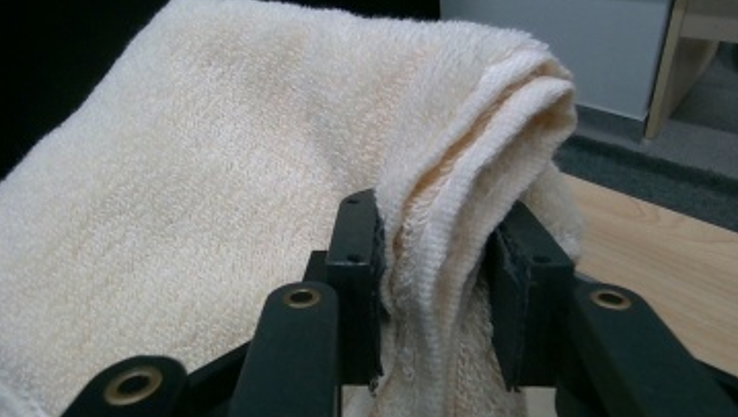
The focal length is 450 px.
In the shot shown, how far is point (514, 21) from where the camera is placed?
52.00 inches

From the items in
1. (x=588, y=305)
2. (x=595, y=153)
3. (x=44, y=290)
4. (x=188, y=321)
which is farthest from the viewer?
(x=595, y=153)

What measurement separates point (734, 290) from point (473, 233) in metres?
0.331

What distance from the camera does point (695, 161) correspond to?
1185mm

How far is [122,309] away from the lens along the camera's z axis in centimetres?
10.4

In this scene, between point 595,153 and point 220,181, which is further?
point 595,153

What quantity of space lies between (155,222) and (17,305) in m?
0.044

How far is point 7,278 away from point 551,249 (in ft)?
0.446

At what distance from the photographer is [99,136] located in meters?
0.131

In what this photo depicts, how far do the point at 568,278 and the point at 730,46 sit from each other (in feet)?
6.748

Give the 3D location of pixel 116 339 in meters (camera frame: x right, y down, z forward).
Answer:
(-0.056, 0.029, 0.102)

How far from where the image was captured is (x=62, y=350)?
110 millimetres

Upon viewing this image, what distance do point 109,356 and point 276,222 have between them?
0.152 feet

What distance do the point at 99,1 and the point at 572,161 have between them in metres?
1.257

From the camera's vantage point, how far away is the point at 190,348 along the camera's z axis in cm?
9.6

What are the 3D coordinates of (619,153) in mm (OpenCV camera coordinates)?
(760, -168, 1311)

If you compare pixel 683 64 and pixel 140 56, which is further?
pixel 683 64

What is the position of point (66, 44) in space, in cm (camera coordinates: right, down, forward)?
(-50.8, -27.8, 76.6)

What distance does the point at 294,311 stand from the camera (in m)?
0.066

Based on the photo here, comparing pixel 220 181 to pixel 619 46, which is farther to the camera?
pixel 619 46

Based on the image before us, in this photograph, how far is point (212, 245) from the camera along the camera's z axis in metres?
0.104

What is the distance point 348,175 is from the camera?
0.316 feet

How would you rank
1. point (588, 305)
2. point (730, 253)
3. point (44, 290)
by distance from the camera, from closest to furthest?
point (588, 305) < point (44, 290) < point (730, 253)
